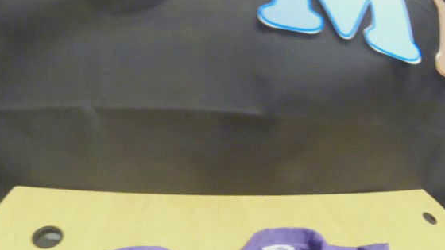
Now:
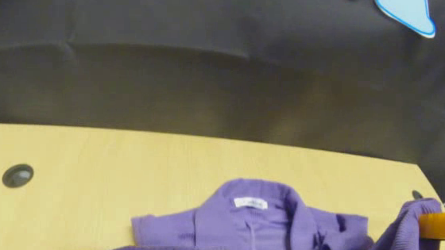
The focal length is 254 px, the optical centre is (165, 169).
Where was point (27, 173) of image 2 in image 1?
[56, 235]
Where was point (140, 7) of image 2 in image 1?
[160, 71]
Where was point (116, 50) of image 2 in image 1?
[139, 114]
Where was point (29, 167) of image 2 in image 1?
[57, 229]
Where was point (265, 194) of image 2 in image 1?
[290, 239]
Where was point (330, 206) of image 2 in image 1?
[350, 242]
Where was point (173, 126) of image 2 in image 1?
[196, 186]
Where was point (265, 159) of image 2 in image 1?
[286, 209]
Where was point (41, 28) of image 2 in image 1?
[64, 90]
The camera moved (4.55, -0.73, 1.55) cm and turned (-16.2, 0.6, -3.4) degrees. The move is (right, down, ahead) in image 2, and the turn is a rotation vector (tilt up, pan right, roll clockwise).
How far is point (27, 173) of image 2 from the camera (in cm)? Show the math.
Match in image 1: (56, 235)
Lens distortion: too large to triangulate
Depth by eye ≈ 39.5 cm
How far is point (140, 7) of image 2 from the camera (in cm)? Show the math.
Match in image 1: (160, 71)
Lens distortion: too large to triangulate
Depth by eye ≈ 35.0 cm
